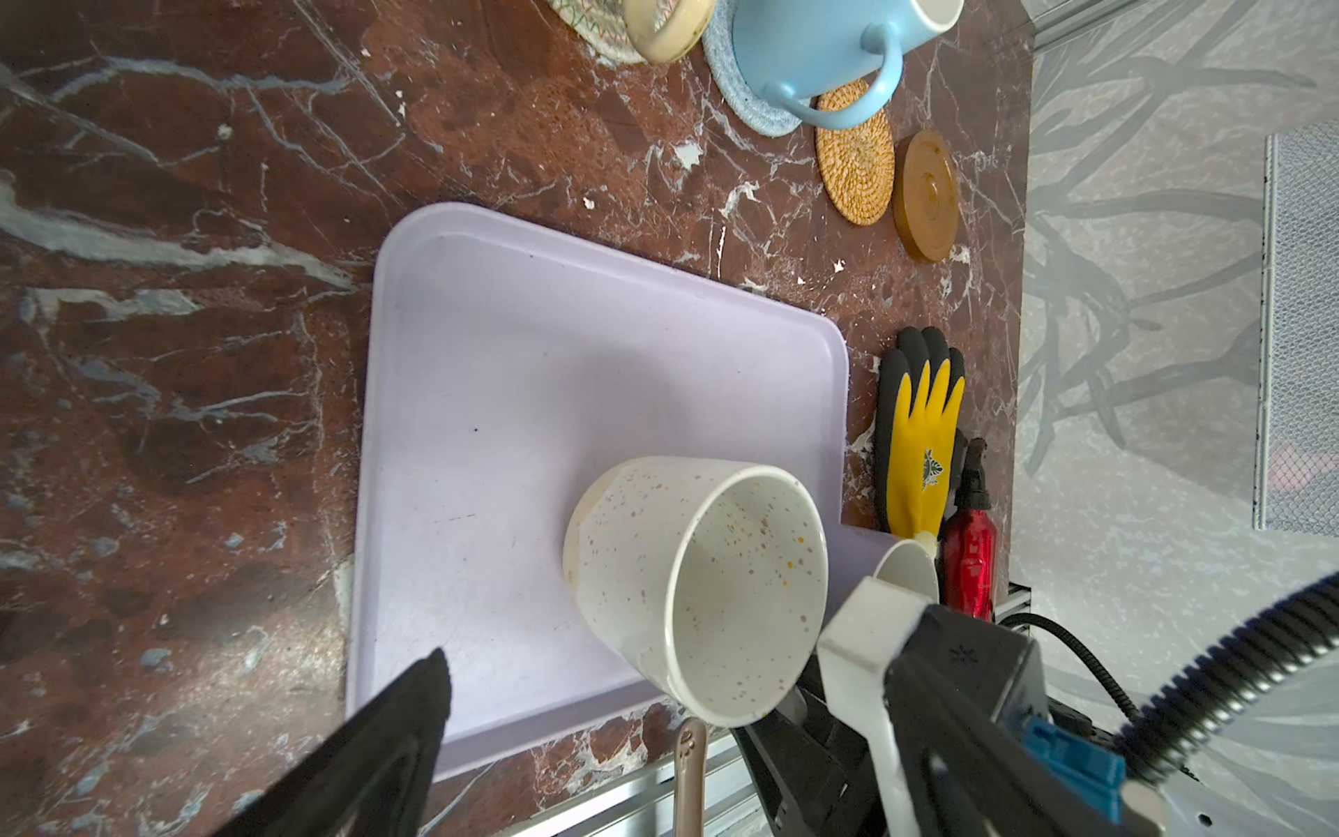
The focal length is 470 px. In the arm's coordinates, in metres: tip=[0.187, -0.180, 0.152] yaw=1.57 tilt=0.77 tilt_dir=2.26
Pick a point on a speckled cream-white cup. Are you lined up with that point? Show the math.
Speckled cream-white cup: pixel (696, 579)
Where the gripper would land if it went straight down: (467, 540)
Offset right in the image ≈ 0.111 m
Offset up in the image ≈ -0.032 m
Image right, in the arm's axes = (cos(yaw), sin(yaw)) = (cos(1.57), sin(1.57)) = (0.001, 1.000)
Image up, in the arm's axes = (-sin(yaw), cos(yaw)) = (-1.000, 0.001)
Move = offset right × image right + offset up × image up = 0.111 × (0.001, 1.000) + (-0.032) × (-1.000, 0.001) = (0.032, 0.111) m
Goal = tip + move = (0.187, -0.180) + (0.032, 0.111) = (0.219, -0.069) m
Distance to move = √(0.032² + 0.111²) = 0.116 m
Lined up (within 0.02 m)? 0.116 ≥ 0.02, so no
